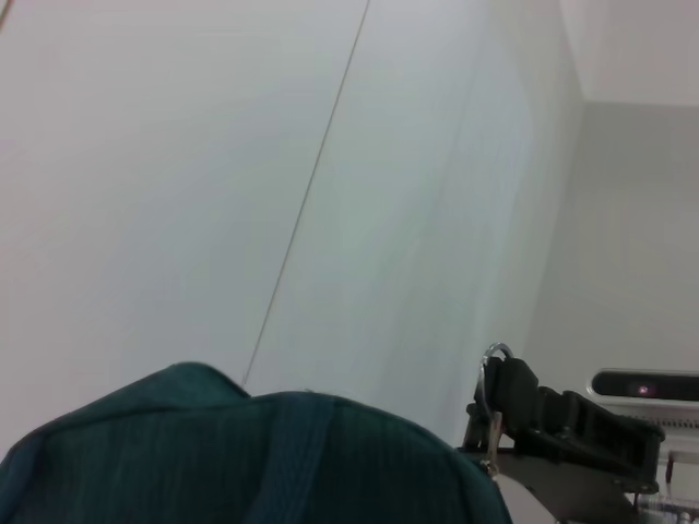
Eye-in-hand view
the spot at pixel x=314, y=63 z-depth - 69.8 centimeters
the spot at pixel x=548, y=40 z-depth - 131.1 centimeters
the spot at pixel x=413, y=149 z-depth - 91.1 centimeters
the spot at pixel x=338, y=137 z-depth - 75.6 centimeters
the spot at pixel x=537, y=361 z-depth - 148.2 centimeters
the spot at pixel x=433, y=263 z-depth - 102.3 centimeters
